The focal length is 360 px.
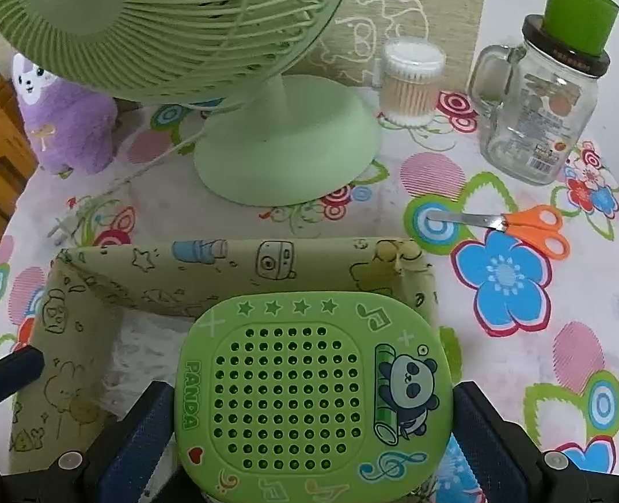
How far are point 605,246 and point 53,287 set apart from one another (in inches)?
16.37

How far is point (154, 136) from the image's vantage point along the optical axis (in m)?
0.359

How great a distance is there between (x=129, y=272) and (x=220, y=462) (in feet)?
0.367

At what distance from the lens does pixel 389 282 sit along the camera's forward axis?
6.02 inches

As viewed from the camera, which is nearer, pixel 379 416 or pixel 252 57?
pixel 379 416

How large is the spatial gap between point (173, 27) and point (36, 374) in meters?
0.175

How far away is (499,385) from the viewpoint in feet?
0.644

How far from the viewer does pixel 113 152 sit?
13.99 inches

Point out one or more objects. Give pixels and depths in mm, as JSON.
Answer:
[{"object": "open box", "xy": [224, 263], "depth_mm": 154}, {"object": "green case", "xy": [311, 401], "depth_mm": 103}, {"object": "flowered tablecloth", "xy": [576, 355], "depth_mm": 197}]

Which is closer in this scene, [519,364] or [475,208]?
[519,364]

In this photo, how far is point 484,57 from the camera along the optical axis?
0.776 feet

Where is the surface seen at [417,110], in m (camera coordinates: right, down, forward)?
(0.100, -0.136, 0.307)

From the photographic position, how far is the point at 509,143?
0.844 ft

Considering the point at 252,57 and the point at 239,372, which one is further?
the point at 252,57

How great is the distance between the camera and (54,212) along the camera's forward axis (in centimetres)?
32.4

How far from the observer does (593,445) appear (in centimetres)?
16.1

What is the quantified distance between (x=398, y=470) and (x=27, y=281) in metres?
0.374

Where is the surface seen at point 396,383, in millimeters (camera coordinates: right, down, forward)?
(28, 41, 104)
